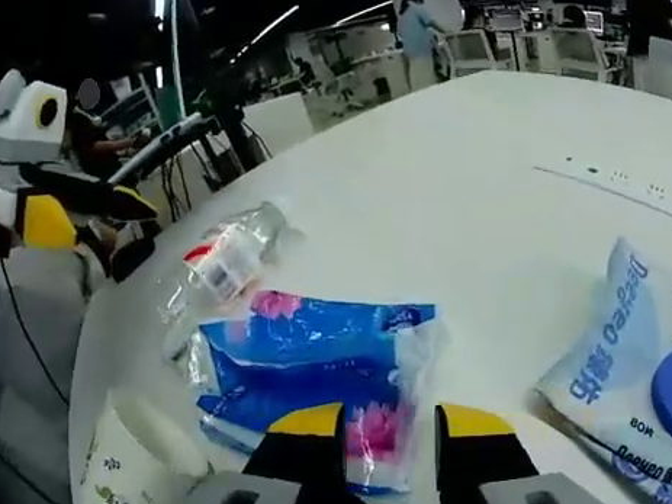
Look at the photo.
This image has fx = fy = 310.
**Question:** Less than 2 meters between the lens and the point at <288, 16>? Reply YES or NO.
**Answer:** NO.

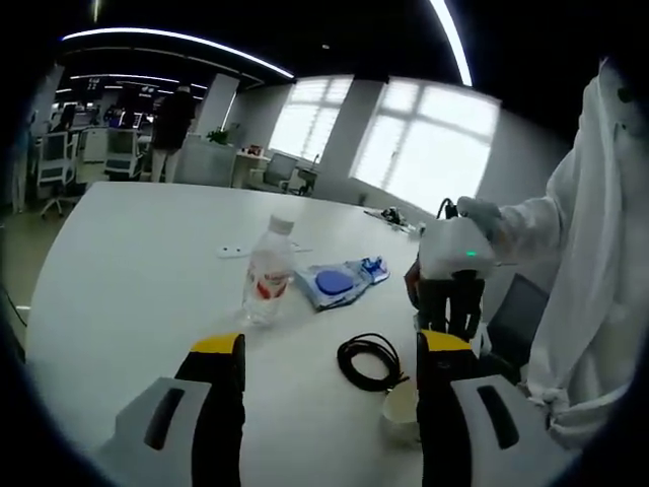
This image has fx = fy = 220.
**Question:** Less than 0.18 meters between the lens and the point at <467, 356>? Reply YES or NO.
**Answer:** YES.

